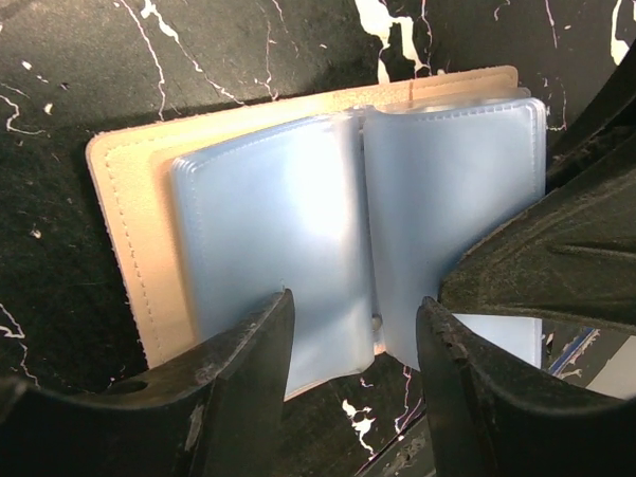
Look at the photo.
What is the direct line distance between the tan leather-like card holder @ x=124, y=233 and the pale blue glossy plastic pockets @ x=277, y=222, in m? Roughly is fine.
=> 0.04 m
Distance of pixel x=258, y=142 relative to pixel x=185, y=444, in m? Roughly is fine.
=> 0.09 m
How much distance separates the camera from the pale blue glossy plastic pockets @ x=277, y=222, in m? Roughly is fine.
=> 0.14 m
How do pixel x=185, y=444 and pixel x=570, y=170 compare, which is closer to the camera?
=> Pixel x=185, y=444
